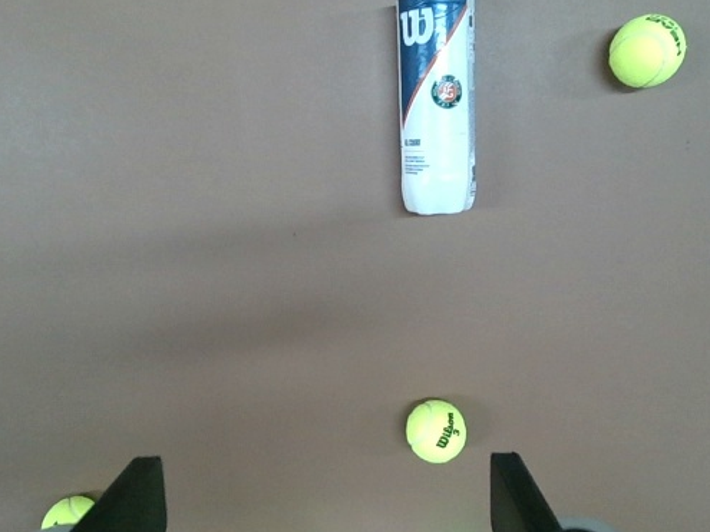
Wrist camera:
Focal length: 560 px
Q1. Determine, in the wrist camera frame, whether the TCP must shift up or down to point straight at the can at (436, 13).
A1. Up.

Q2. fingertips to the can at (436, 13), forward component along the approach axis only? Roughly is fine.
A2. 362 mm.

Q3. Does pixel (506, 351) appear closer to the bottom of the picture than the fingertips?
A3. No.

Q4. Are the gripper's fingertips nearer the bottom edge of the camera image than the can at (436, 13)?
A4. Yes.

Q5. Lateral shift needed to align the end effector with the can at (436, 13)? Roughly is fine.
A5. Right: 79 mm.

